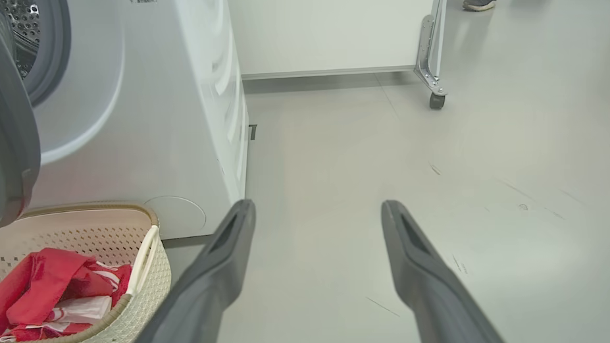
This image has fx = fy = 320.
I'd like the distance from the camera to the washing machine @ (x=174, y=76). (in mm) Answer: 413
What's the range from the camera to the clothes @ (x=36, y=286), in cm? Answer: 37.4
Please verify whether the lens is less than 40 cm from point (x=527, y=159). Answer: No
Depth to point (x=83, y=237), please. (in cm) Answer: 52.9
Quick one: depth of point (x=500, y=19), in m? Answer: 1.769
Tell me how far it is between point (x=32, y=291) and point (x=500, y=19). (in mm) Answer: 2177
